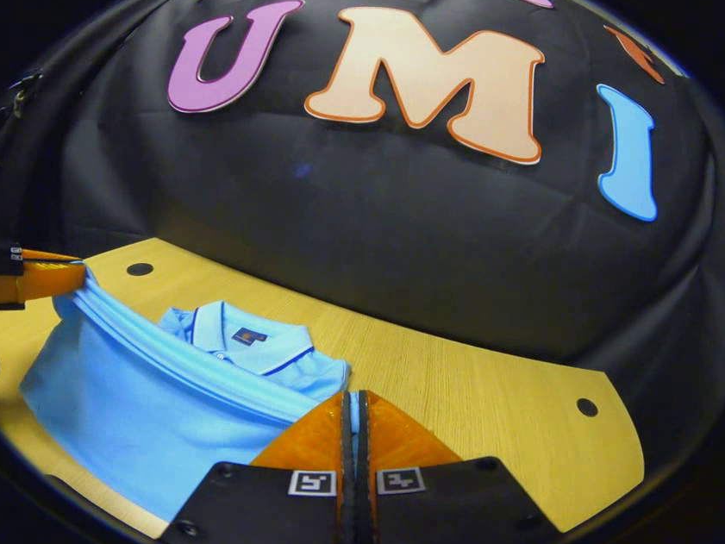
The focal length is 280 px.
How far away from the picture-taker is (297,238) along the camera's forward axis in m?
0.44

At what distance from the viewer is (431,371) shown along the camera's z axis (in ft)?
1.17

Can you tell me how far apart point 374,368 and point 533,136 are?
44.8cm

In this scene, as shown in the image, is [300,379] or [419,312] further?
[419,312]

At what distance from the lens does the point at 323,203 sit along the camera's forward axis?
41.0 cm

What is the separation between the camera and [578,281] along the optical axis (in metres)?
0.37

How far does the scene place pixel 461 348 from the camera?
42.4 centimetres

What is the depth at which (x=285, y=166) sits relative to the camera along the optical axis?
1.295ft

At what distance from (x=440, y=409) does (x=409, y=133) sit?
0.42 m

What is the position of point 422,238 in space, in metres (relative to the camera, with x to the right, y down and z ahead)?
(0.091, -0.057, 0.404)

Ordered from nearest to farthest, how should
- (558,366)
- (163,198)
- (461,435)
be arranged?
(461,435) < (558,366) < (163,198)

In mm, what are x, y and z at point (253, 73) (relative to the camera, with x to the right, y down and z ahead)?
(-180, -379, 317)

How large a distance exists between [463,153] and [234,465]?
0.43 metres

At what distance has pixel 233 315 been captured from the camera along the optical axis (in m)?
0.38

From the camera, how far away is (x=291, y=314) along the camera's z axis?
43.1 cm

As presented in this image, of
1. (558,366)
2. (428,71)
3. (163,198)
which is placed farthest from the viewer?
(163,198)

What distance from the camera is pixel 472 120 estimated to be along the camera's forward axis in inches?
12.62

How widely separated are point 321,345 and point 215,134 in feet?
1.46

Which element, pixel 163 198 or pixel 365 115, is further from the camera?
pixel 163 198

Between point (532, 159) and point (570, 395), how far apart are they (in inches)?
17.40

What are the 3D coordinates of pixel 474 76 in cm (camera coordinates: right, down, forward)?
(17.4, -33.7, 28.9)

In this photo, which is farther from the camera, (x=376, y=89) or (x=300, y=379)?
(x=376, y=89)

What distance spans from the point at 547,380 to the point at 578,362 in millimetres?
162
